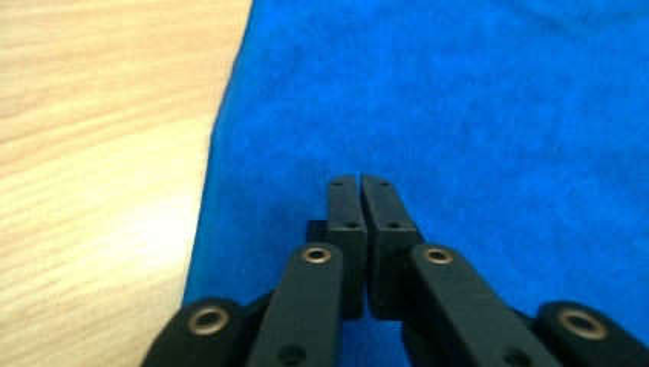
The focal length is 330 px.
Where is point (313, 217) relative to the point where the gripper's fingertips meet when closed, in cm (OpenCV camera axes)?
(-1.4, 0.5, 0.9)

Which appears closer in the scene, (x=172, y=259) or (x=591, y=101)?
(x=172, y=259)

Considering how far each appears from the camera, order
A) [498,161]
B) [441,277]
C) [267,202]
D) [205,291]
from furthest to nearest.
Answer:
[498,161] → [267,202] → [205,291] → [441,277]

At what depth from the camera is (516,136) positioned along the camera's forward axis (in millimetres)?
166

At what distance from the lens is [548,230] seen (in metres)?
0.145

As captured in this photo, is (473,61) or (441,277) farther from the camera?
(473,61)

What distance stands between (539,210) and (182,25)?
0.208 meters

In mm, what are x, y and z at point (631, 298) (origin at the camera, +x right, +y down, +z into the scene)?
(109, 41, 117)

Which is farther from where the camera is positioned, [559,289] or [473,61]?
[473,61]

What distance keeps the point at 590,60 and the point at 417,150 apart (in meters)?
0.129

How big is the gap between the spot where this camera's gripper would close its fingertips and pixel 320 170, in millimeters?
35

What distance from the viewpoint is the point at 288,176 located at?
137 millimetres

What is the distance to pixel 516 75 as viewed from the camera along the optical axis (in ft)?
0.600

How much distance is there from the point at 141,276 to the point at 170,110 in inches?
3.09

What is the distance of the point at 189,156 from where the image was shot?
14.7 cm

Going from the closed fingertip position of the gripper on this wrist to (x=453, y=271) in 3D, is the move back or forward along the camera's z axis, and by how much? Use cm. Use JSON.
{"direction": "back", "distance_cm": 4.8}

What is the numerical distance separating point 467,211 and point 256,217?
8.7 cm

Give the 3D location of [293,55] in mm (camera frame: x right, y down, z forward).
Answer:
(-17, -67, 174)

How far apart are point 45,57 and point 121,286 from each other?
0.131m

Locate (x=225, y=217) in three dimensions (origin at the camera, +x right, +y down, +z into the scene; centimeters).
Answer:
(-3.9, 1.4, 13.2)

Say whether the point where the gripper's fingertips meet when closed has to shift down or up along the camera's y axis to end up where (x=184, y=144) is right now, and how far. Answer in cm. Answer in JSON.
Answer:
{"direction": "up", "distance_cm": 2.5}

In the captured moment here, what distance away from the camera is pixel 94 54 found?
17.1cm

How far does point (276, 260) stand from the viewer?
110mm

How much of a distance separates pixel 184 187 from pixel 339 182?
0.071 m

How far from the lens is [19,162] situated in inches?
5.43

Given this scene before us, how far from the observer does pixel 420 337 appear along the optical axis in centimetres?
6.9

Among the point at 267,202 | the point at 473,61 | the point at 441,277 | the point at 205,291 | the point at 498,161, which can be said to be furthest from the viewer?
the point at 473,61
